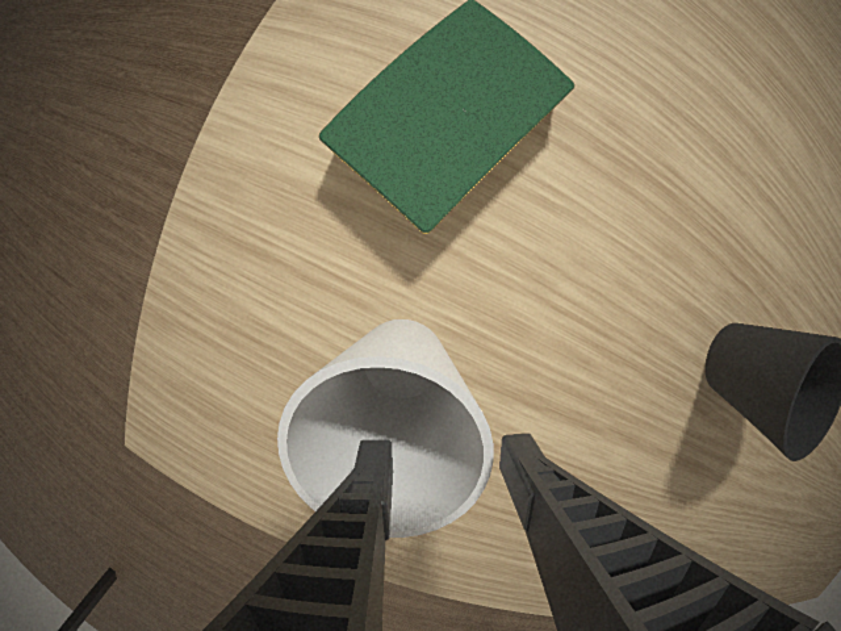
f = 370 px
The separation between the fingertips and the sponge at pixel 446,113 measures 5.2 inches.
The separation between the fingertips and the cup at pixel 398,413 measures 3.4 inches.
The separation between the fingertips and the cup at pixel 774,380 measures 7.0 inches.
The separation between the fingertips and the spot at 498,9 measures 8.8 inches.
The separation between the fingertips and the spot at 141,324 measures 8.5 inches.
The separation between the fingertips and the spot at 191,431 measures 7.9 inches.
